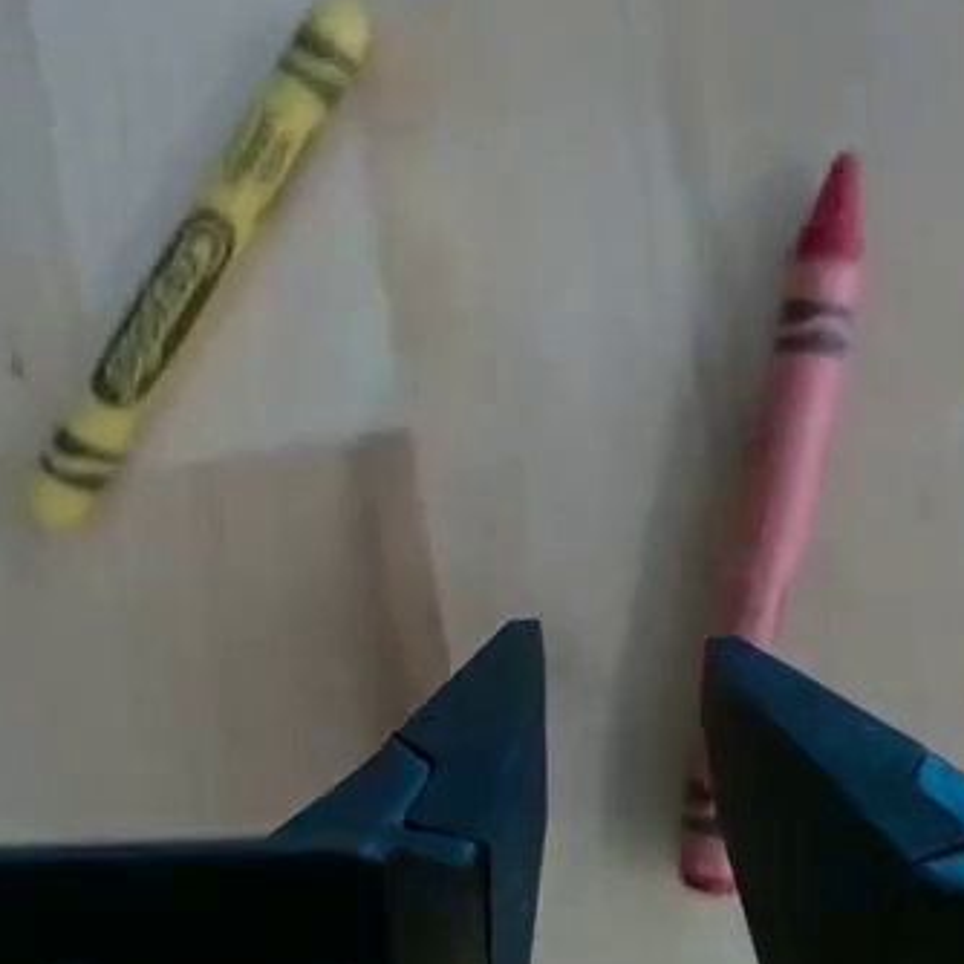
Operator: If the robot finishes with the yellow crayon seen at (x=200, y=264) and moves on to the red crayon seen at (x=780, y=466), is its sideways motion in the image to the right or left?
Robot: Right
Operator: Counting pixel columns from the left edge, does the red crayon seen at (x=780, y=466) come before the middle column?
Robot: No
